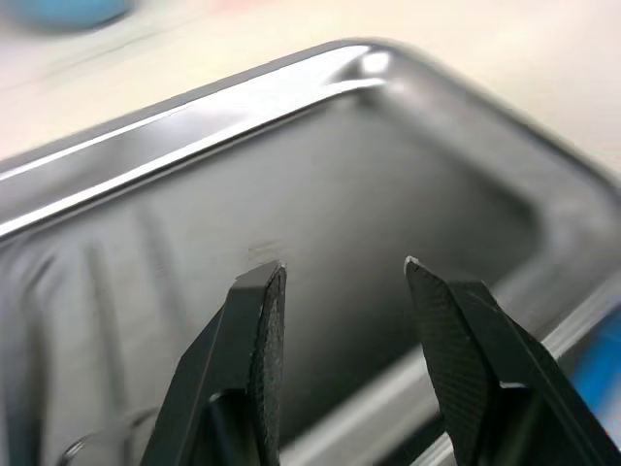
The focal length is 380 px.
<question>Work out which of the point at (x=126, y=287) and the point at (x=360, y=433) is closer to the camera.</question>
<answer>the point at (x=360, y=433)</answer>
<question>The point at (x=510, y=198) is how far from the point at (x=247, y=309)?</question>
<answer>~174 mm</answer>
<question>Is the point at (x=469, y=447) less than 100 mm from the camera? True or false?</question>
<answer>true</answer>
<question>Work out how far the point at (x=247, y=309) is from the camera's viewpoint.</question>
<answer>~70 mm</answer>
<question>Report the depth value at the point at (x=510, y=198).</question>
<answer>~197 mm</answer>
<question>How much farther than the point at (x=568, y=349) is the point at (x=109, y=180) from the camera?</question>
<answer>~58 mm</answer>
